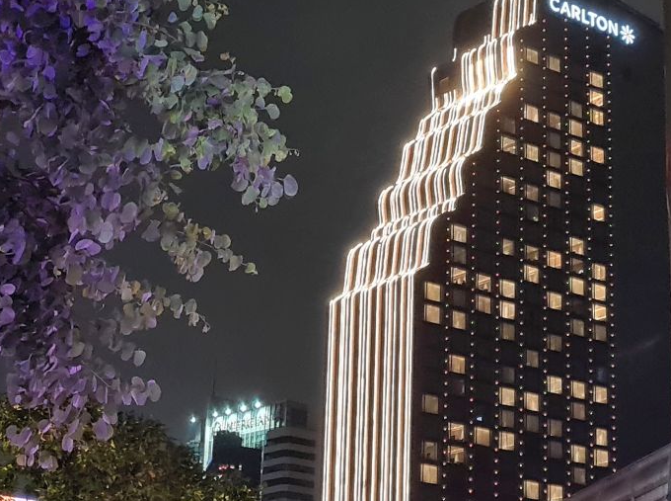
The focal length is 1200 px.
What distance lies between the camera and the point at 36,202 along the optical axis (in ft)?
24.9

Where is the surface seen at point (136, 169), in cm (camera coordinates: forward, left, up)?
(756, 124, 50)

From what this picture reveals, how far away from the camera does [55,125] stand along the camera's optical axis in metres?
7.20

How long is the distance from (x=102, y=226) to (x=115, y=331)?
88 centimetres

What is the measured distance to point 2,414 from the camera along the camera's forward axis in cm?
1487

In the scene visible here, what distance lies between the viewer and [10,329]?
7555mm

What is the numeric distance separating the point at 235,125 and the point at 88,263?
128 centimetres

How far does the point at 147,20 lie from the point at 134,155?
2.84 feet

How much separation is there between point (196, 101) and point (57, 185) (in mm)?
1055

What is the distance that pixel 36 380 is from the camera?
7548 mm

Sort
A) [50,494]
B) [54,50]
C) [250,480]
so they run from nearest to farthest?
[54,50] < [50,494] < [250,480]

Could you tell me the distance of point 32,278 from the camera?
24.7 feet

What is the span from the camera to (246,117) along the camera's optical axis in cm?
770

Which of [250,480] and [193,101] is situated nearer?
[193,101]

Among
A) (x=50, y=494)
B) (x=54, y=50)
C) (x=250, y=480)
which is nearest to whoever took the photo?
(x=54, y=50)

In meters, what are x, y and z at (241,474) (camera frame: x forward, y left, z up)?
(18.28, 1.44, -3.42)

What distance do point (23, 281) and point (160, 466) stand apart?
314 inches

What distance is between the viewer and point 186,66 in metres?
7.51

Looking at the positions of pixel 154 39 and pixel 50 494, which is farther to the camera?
pixel 50 494

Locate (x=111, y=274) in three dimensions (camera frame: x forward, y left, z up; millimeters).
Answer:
(7502, 1386, -148)

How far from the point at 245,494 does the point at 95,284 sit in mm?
9920

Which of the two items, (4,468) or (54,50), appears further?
(4,468)

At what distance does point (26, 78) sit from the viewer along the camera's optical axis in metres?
7.02
